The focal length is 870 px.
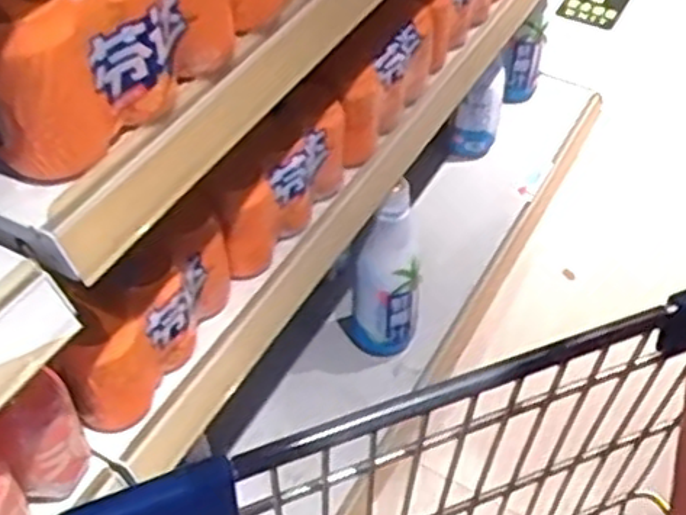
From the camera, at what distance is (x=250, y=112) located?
647 mm

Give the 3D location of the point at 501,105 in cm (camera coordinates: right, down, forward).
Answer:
(27.2, -26.2, 149.6)

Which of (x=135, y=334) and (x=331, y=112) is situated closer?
(x=135, y=334)

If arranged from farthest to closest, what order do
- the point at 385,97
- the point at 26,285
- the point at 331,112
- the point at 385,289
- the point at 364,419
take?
the point at 385,289 → the point at 385,97 → the point at 331,112 → the point at 26,285 → the point at 364,419

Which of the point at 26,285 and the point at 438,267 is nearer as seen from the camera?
the point at 26,285

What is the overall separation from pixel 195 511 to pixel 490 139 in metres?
1.233

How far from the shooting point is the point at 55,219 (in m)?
0.528

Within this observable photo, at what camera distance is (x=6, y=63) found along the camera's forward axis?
0.497 m

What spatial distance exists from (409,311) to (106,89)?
70.0 centimetres

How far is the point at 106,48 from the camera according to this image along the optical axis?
1.738ft

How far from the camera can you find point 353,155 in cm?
95.4

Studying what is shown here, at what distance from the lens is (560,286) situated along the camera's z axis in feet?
5.154

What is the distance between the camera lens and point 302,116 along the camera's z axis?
817mm

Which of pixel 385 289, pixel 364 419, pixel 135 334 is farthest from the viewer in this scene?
pixel 385 289

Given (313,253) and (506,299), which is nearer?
(313,253)

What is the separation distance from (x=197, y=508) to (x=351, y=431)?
70 millimetres

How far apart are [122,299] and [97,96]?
21.4 centimetres

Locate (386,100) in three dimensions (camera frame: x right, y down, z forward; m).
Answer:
(0.050, -0.181, 1.005)

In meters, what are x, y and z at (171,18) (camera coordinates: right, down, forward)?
(-0.112, -0.157, 0.570)

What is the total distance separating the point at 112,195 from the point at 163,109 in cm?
7.5

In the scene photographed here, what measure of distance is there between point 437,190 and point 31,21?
1.068 m

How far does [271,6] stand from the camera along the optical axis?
0.665 metres

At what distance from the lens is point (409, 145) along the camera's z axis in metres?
1.039
